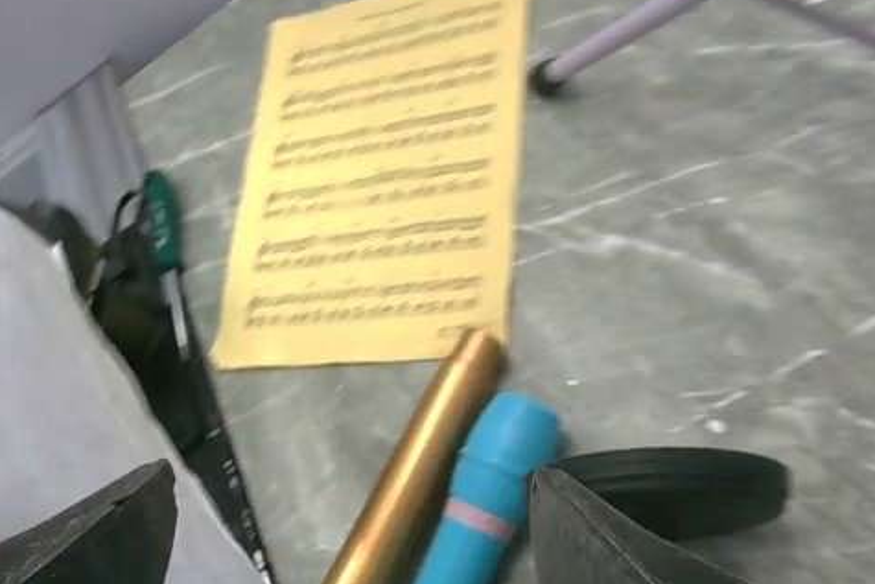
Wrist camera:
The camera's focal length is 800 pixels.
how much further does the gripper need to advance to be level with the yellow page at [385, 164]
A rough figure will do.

15 inches

